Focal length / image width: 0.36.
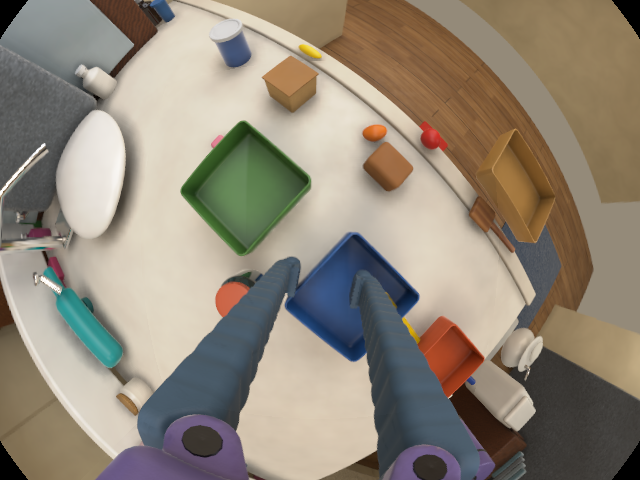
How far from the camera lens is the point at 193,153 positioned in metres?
0.363

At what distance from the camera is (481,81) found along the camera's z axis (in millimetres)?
1261

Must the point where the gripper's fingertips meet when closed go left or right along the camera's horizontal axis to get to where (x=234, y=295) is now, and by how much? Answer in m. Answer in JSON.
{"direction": "left", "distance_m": 0.123}

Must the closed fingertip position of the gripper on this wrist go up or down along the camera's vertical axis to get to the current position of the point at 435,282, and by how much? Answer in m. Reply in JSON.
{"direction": "down", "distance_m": 0.025}

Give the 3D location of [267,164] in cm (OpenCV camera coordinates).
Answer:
(-7.8, -11.3, 32.2)

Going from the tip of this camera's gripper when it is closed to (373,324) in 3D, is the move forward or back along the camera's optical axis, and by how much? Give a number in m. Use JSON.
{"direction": "back", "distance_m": 0.146}

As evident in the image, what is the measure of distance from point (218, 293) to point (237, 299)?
0.095ft

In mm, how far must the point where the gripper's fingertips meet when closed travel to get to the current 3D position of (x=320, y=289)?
41

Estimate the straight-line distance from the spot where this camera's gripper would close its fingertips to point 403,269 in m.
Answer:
0.166

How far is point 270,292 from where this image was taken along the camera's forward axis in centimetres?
16.1

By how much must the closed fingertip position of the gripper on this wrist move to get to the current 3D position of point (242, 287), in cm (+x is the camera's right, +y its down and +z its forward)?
(-11.1, 0.8, -0.9)

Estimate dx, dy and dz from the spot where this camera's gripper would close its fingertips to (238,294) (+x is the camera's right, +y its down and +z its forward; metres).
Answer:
(-0.117, 0.018, -0.009)

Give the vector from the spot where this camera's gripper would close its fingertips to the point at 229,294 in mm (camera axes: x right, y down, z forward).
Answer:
(-131, 19, -9)

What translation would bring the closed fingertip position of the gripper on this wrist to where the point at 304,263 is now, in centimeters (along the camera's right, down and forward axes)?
(-3.3, -1.6, 8.1)

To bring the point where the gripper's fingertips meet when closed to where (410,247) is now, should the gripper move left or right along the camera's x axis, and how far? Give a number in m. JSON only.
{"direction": "right", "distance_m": 0.154}

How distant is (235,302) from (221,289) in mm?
26

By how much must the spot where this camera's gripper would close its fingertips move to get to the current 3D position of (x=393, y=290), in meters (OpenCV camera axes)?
(0.108, 0.023, 0.039)

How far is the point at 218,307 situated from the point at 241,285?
50 millimetres

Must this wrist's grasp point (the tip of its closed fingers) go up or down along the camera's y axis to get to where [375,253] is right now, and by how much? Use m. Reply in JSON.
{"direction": "up", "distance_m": 0.037}

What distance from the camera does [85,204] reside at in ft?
0.936
